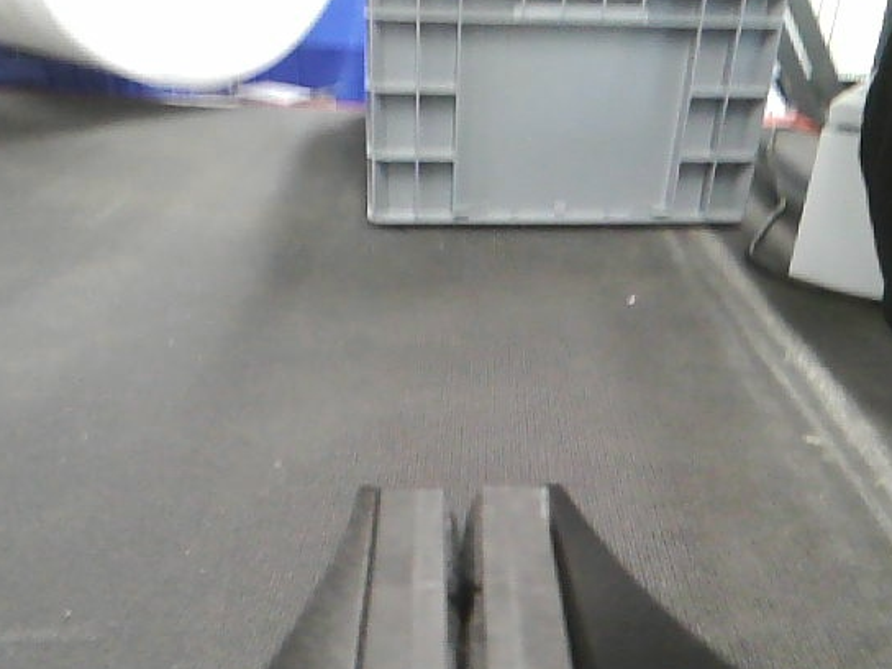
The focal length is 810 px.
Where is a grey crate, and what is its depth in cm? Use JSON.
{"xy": [576, 87], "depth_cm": 77.2}
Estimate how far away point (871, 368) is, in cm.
57.0
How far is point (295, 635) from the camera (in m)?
0.084
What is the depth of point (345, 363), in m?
0.560
